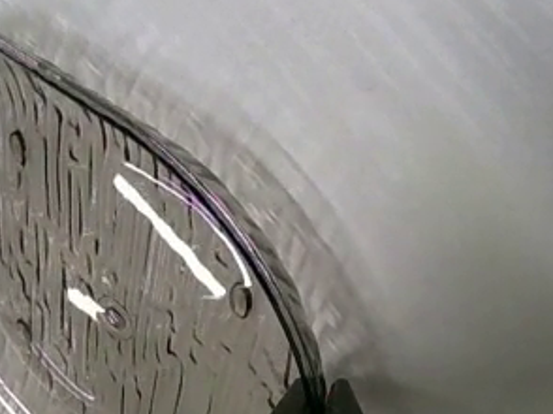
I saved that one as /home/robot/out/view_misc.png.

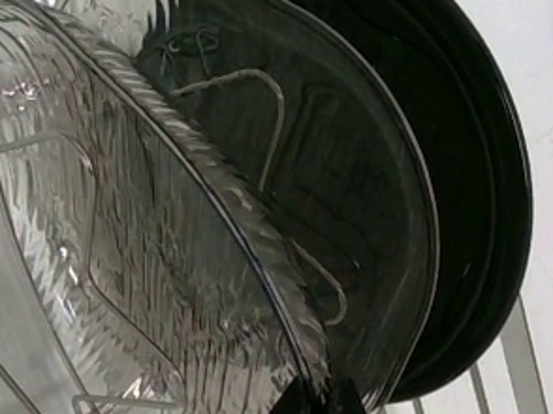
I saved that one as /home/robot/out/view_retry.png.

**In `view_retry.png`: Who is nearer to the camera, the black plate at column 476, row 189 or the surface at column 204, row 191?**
the surface at column 204, row 191

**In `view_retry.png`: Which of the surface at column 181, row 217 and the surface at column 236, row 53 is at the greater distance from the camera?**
the surface at column 236, row 53

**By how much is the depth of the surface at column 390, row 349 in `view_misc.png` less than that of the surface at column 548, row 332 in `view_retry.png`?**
10.8 inches

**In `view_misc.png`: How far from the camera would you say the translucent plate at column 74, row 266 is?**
about 7.0 inches

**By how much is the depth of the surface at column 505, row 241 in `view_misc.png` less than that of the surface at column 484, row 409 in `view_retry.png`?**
10.7 inches

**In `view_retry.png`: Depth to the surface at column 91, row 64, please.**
about 6.4 inches

